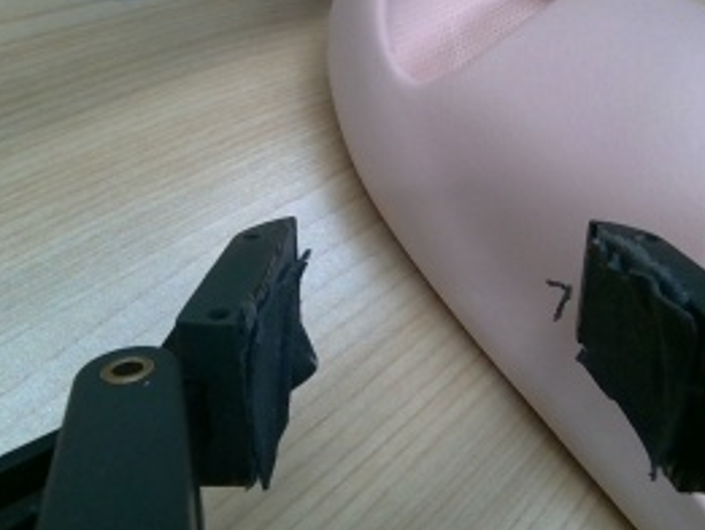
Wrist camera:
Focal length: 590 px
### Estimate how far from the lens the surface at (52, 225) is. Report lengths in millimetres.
Around 152 mm

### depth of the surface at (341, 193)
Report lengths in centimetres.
Around 17.8 cm

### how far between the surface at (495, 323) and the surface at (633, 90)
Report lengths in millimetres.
Around 67 mm

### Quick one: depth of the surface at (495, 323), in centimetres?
Around 15.6 cm

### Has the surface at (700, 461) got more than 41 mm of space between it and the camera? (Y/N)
Y

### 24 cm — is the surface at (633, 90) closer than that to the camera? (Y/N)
Y

